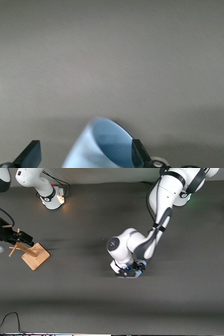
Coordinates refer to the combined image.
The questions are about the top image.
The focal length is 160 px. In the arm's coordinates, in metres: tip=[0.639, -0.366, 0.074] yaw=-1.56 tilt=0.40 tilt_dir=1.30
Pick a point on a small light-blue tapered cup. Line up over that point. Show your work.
Small light-blue tapered cup: pixel (99, 157)
Spot straight below the gripper: (93, 144)
Error right in the picture: about 0.009 m
Error up in the picture: about -0.012 m
Picture right, in the arm's axes = (cos(yaw), sin(yaw)) = (cos(-1.56), sin(-1.56)) = (0.011, -1.000)
Picture up, in the arm's axes = (-sin(yaw), cos(yaw)) = (1.000, 0.011)
Move = error right * picture right + error up * picture up = 0.009 * (0.011, -1.000) + (-0.012) * (1.000, 0.011) = (-0.012, -0.009) m
Target = tip + move = (0.639, -0.366) + (-0.012, -0.009) = (0.627, -0.375) m
Length of the move = sqrt((-0.012)^2 + (-0.009)^2) = 0.015 m
Lined up before moving (within 0.02 m)? 0.015 < 0.02, so yes
